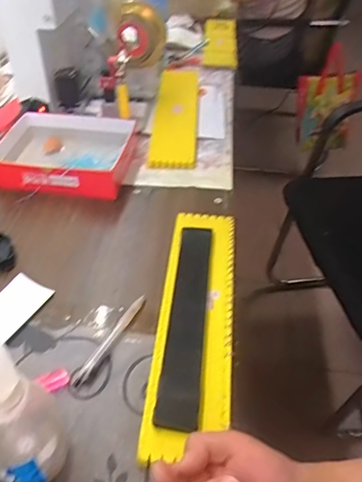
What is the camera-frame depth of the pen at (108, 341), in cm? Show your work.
Opposite edges: (145, 297), (72, 386)
Real span across the line of sight ≈ 13.1 cm
Span in the image = √((145 − 72)² + (386 − 297)²) = 115 px
Focal length ≈ 430 px
Distance = focal length × real span ÷ span in the image = 430 × 13.1 ÷ 115 = 49.0 cm
